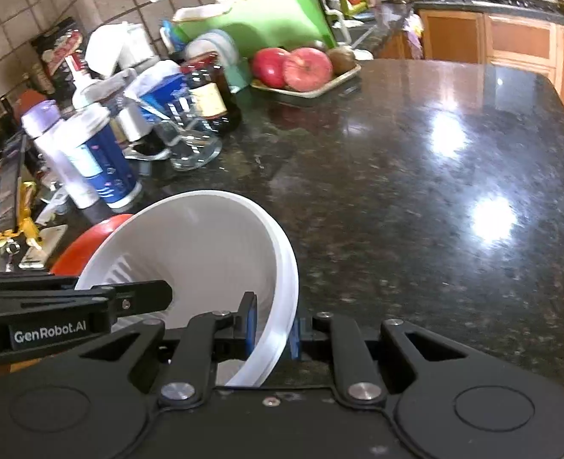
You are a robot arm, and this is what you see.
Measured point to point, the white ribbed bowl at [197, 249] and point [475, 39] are 2564 millimeters apart.
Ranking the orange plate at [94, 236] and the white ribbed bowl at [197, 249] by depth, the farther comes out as the orange plate.
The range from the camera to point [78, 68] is 547 millimeters.
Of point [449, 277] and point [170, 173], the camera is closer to point [449, 277].
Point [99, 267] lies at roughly 154 millimeters from the camera.
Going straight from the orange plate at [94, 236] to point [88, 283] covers 240 millimeters.
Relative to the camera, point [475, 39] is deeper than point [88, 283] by 1578 millimeters.
